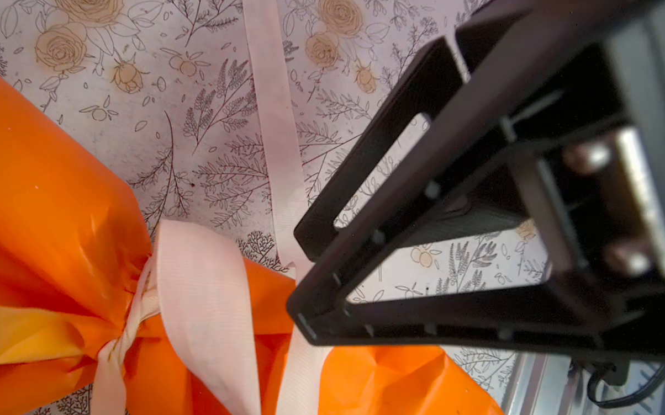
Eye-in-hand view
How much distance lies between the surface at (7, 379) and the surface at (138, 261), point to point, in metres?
It comes to 0.060 metres.
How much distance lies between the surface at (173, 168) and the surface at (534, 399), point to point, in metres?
It comes to 0.290 metres.
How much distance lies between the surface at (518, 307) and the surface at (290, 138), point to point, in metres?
It comes to 0.189 metres.
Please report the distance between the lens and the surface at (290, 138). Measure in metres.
I'd estimate 0.255 metres.
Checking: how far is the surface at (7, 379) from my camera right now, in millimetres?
Looks like 105 millimetres.
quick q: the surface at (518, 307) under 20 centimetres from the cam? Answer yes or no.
yes
